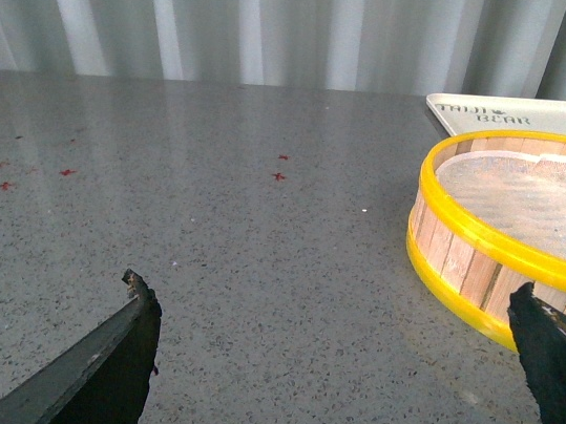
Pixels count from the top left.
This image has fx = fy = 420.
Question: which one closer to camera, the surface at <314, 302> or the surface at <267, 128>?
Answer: The surface at <314, 302>

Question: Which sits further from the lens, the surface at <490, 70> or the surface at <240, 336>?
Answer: The surface at <490, 70>

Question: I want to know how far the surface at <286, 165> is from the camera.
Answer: 44.7cm

